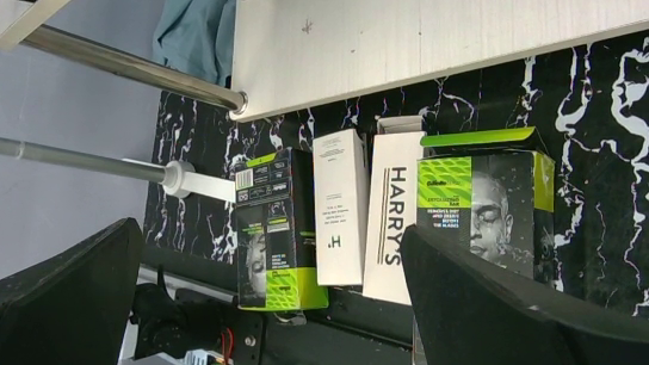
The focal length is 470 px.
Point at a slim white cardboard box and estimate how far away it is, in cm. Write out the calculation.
Position in the image: (399, 150)
Edge pixels: (386, 299), (400, 117)
Size in the image = √((400 - 386)² + (299 - 117)²) = 183 px
True size ≈ 17.9 cm
Depth = focal length · true size / size in the image = 470 · 17.9 / 183 = 46.0 cm
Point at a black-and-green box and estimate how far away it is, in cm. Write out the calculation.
Position in the image: (273, 184)
Edge pixels: (277, 153), (283, 311)
Size in the image = √((283 - 277)² + (311 - 153)²) = 158 px
True size ≈ 17.9 cm
Depth = focal length · true size / size in the image = 470 · 17.9 / 158 = 53.2 cm
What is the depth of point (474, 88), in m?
0.45
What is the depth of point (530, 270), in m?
0.34
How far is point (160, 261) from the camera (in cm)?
79.2
